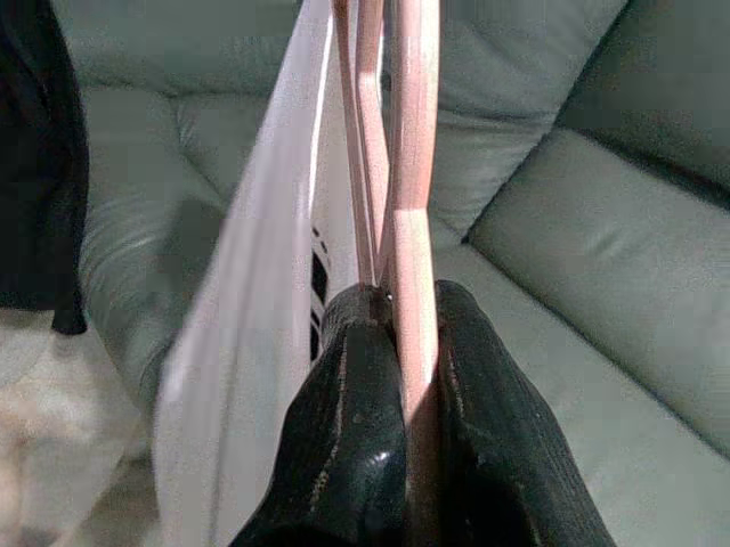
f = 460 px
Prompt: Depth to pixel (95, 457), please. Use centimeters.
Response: approximately 79.0 centimeters

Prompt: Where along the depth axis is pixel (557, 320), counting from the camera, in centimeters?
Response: approximately 70.6 centimeters

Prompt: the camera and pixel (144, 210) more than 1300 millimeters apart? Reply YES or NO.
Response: NO

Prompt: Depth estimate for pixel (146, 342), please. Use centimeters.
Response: approximately 48.2 centimeters

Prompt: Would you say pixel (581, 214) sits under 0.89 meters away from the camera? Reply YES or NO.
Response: YES

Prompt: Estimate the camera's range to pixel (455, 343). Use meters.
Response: approximately 0.068 meters

